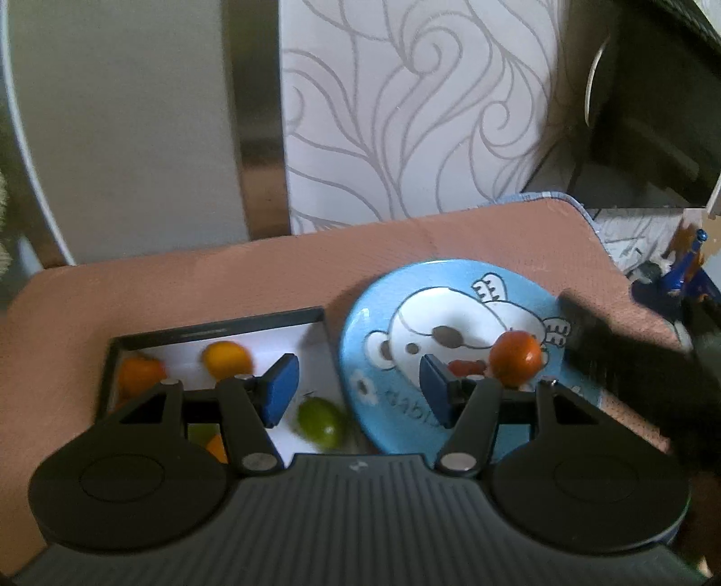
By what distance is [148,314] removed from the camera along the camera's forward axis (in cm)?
26.8

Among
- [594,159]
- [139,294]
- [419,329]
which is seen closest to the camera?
[419,329]

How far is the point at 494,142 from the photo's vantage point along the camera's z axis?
0.458 m

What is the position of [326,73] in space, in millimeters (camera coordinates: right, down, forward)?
(-40, -246, 338)

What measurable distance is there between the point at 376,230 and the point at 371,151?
0.128m

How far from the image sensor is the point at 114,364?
0.635ft

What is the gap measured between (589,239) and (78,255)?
0.712 m

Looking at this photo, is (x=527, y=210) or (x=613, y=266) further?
(x=527, y=210)

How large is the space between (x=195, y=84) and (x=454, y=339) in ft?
1.110

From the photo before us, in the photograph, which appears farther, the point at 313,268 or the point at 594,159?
the point at 594,159

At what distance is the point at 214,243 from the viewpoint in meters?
0.393

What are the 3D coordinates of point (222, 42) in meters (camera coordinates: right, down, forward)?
(-0.131, -0.230, 0.240)

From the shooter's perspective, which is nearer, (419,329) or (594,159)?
(419,329)

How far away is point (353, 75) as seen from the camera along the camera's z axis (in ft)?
1.142

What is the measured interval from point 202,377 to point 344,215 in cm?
32.5

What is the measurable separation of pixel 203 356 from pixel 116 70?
29.7 cm

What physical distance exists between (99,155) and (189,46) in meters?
0.156

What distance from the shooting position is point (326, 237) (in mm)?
358

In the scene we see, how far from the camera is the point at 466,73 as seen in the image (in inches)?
14.69

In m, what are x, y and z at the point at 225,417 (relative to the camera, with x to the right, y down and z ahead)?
(-0.034, 0.033, 0.076)

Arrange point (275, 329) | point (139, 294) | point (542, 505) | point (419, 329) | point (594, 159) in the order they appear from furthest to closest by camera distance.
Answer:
point (594, 159), point (139, 294), point (419, 329), point (275, 329), point (542, 505)

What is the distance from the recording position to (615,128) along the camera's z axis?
0.380 m

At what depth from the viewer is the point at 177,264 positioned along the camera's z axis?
0.320m
